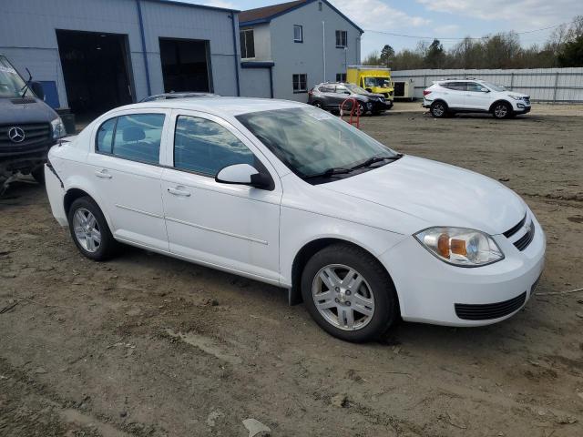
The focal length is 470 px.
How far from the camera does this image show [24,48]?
18.3 meters

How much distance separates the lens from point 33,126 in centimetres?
796

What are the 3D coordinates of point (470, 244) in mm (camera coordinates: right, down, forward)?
(1115, 162, 2951)

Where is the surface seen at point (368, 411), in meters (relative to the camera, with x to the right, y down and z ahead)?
(0.44, 1.10, 2.70)

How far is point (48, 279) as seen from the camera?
4676 mm

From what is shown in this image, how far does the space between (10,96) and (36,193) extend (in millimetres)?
1723

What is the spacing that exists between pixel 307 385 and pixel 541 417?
4.32ft

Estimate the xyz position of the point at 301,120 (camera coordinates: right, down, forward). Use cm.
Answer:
(9, -87, 420)

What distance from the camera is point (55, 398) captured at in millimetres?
2879

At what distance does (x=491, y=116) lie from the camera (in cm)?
2178

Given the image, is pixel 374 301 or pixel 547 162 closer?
pixel 374 301

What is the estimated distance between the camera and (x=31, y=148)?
309 inches

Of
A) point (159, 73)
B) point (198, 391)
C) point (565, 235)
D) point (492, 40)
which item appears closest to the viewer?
point (198, 391)

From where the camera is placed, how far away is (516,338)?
3.36 m

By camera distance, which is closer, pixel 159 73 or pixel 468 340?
pixel 468 340

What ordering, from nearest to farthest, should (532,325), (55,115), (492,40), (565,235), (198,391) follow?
(198,391), (532,325), (565,235), (55,115), (492,40)

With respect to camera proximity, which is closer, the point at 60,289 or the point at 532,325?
the point at 532,325

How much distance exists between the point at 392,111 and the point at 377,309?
26.1 m

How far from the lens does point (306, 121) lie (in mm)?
4215

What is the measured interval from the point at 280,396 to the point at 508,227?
1.85 metres

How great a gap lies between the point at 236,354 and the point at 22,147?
6.31m

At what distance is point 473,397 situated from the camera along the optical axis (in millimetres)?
2775

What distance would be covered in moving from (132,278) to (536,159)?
907cm
